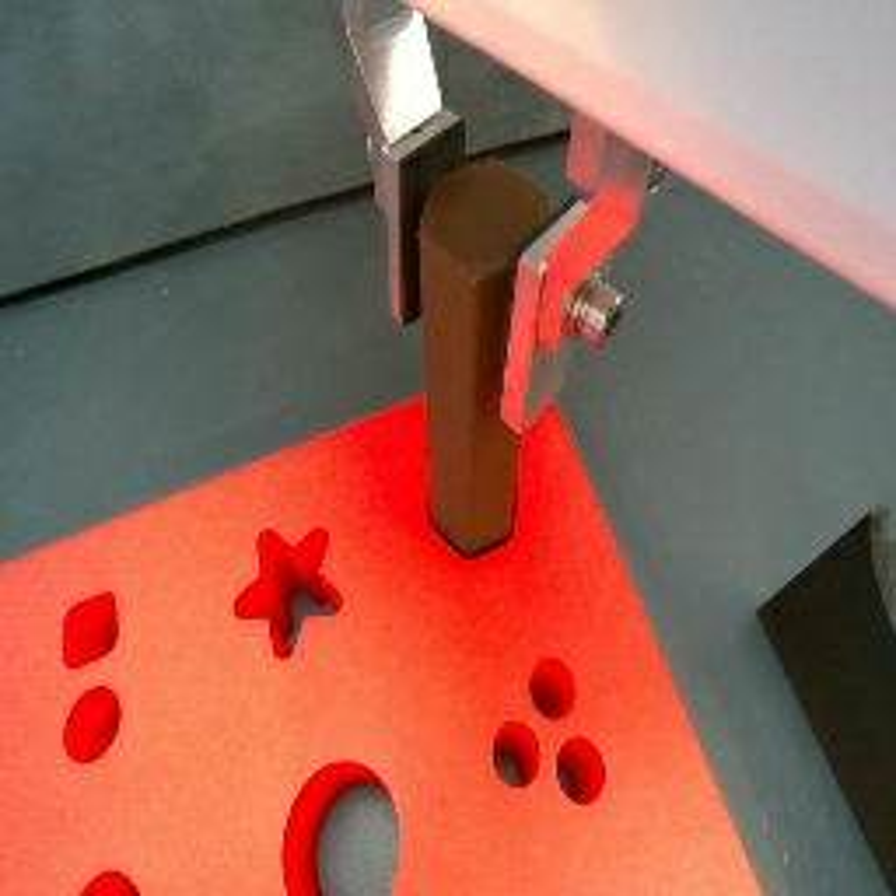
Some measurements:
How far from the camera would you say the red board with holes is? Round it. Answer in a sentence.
The camera's distance to the red board with holes comes out to 18 centimeters.
